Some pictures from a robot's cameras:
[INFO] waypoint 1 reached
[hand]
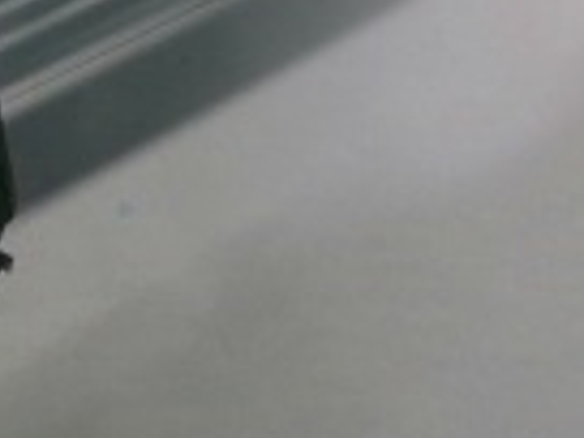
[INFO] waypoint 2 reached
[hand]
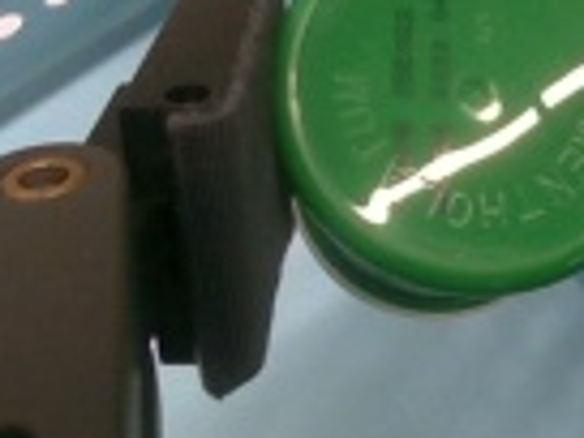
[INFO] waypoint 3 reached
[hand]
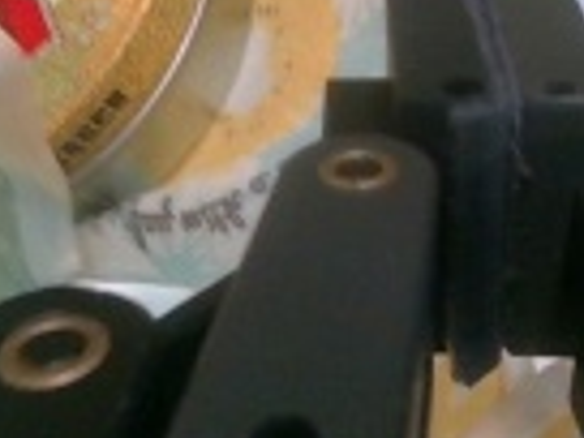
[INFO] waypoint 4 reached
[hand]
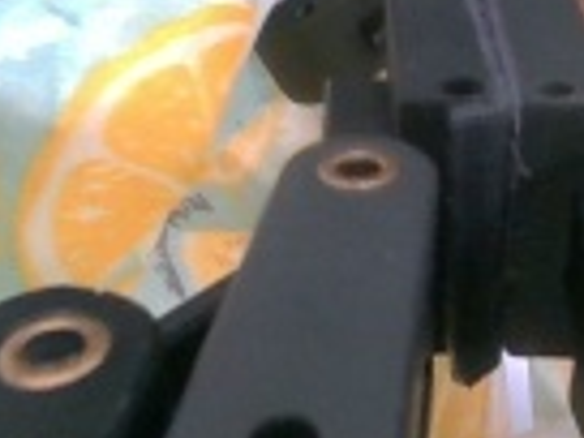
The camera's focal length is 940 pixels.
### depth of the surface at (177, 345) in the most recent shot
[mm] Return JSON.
{"answer_mm": 72}

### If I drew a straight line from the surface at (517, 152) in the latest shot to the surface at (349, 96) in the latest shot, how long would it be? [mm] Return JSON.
{"answer_mm": 22}

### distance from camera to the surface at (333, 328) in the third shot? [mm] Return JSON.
{"answer_mm": 66}

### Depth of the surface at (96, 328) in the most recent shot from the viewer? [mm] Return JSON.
{"answer_mm": 70}

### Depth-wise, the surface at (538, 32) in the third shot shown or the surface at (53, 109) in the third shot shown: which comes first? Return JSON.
{"answer": "surface at (538, 32) in the third shot shown"}

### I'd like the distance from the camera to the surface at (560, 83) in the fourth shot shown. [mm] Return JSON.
{"answer_mm": 91}

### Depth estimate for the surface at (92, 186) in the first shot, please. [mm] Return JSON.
{"answer_mm": 140}

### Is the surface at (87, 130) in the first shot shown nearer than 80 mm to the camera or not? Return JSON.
{"answer": false}

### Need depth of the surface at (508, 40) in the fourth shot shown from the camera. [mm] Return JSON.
{"answer_mm": 99}

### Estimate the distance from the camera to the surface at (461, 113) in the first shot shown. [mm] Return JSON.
{"answer_mm": 145}

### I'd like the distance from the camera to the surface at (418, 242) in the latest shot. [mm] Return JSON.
{"answer_mm": 74}

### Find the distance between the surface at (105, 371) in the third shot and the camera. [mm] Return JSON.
{"answer_mm": 66}

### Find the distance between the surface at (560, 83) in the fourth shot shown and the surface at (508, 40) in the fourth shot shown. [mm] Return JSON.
{"answer_mm": 11}

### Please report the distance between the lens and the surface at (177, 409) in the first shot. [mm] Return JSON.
{"answer_mm": 130}

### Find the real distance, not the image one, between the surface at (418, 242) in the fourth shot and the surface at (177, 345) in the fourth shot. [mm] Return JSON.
{"answer_mm": 20}

